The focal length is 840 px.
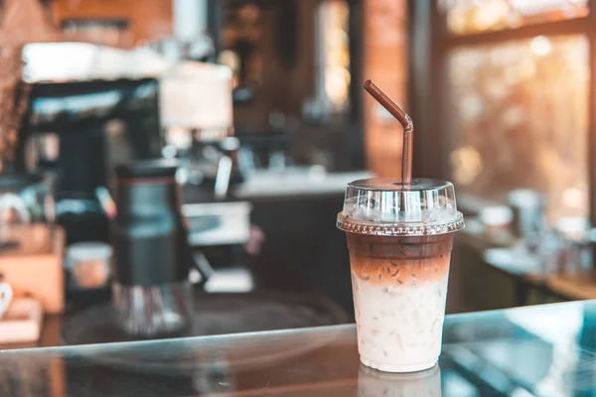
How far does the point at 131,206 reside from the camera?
1.30 meters

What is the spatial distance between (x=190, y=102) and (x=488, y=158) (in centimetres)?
270

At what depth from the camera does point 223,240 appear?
7.25 feet

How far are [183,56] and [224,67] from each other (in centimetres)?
26

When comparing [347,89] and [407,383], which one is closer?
[407,383]

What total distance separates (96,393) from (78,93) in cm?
116

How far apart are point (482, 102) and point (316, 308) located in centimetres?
342

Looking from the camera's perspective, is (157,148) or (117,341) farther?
(157,148)

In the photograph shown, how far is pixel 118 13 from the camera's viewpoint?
8570mm

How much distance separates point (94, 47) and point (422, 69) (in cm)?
340

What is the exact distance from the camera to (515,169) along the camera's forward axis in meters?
4.11

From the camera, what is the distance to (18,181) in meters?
1.54

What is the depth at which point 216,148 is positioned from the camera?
3305 mm

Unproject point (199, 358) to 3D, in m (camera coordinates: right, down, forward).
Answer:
(-0.11, 0.18, 0.94)

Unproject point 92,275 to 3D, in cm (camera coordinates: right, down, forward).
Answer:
(-40, 15, 165)

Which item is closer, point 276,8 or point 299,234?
point 299,234

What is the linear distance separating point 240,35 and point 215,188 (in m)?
7.36

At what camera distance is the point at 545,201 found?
3.61m

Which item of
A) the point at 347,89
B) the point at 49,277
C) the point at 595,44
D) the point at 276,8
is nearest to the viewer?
the point at 49,277

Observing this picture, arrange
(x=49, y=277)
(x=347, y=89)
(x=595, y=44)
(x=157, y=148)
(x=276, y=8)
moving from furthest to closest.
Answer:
(x=276, y=8)
(x=347, y=89)
(x=595, y=44)
(x=157, y=148)
(x=49, y=277)

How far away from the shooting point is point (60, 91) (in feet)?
6.17

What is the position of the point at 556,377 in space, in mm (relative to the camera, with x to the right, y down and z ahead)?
(264, 183, 854)

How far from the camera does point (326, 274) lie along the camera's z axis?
412 centimetres
